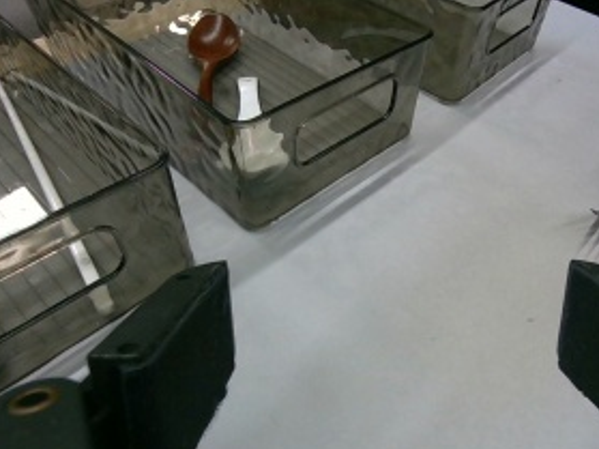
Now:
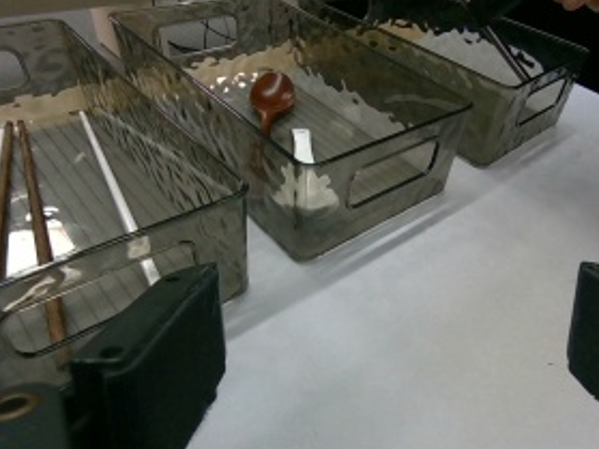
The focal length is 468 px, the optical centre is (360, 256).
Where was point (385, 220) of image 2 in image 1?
[345, 174]
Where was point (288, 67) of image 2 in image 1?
[230, 6]
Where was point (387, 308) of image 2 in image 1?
[350, 273]
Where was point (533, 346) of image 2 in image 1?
[511, 302]
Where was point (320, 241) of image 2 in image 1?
[272, 205]
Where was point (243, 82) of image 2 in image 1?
[183, 28]
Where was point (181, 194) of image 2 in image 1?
[110, 165]
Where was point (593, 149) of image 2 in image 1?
[574, 73]
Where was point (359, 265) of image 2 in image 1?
[318, 228]
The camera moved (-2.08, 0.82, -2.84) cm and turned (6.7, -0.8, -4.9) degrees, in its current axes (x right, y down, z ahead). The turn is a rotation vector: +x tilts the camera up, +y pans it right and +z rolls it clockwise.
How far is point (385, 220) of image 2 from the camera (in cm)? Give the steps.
In image 1: (345, 174)
Lens distortion: small
Corrected for the turn = (345, 174) rotated by (-6.7, 0.8, 4.9) degrees = (356, 229)
Shift in x = 356 − 385 = -29 px
Pixels from centre = 356 − 360 = -4 px
Depth = (focal length × move right − pixels from centre × move ahead) ÷ shift = (468 × (-2.08) − (-4) × (-2.84)) ÷ (-29) = (-973.44 − 11.36) ÷ (-29) = -984.8 ÷ (-29) = 34.0 cm
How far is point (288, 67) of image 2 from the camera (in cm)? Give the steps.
In image 1: (230, 6)
Lens distortion: small
Corrected for the turn = (230, 6) rotated by (-6.7, 0.8, 4.9) degrees = (262, 64)
Shift in x = 262 − 288 = -26 px
Pixels from centre = 262 − 360 = -98 px
Depth = (focal length × move right − pixels from centre × move ahead) ÷ shift = (468 × (-2.08) − (-98) × (-2.84)) ÷ (-26) = (-973.44 − 278.32) ÷ (-26) = -1251.76 ÷ (-26) = 48.1 cm
